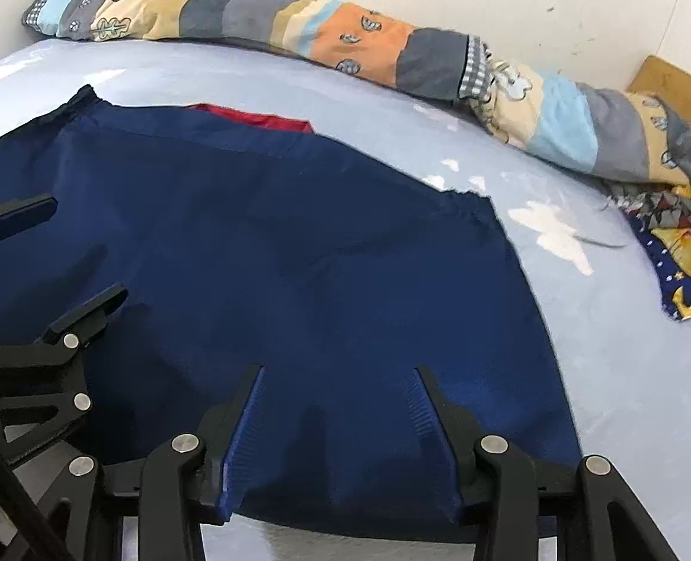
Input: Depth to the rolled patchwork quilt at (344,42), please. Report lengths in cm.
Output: About 58.8 cm.
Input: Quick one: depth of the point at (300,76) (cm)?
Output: Somewhere near 58.1 cm.
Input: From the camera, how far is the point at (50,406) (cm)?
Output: It's 10.6 cm away.
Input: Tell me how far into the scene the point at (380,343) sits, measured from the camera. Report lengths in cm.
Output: Approximately 21.9 cm.
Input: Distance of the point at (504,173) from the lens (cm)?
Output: Around 50.1 cm.
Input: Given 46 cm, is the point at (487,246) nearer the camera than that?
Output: Yes
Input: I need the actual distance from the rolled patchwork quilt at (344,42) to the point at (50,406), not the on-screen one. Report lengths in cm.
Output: Roughly 70.8 cm.
